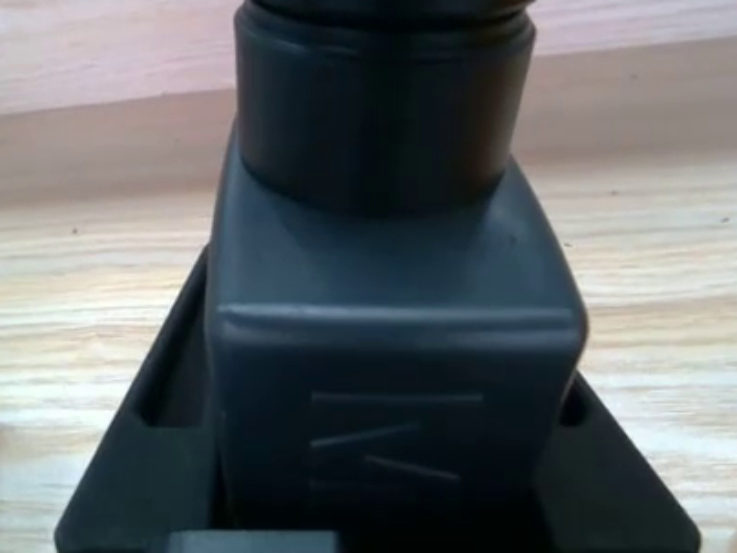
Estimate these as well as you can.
When you look at this photo, can you tell me which of the two, the point at (6, 313) or the point at (661, 81), is positioned farther away from the camera that took it?
Options: the point at (6, 313) | the point at (661, 81)
the point at (661, 81)
Camera-to-point at (363, 247) range?
Options: 6.4 centimetres | 10.8 centimetres
6.4 centimetres
Along the viewing direction, how far away is the point at (506, 77)?
Options: 14.6 centimetres | 9.7 centimetres | 4.2 centimetres | 6.4 centimetres
6.4 centimetres
What depth would a depth sensor at the camera report for the point at (259, 126)?
Options: 6.7 centimetres | 4.2 centimetres
6.7 centimetres
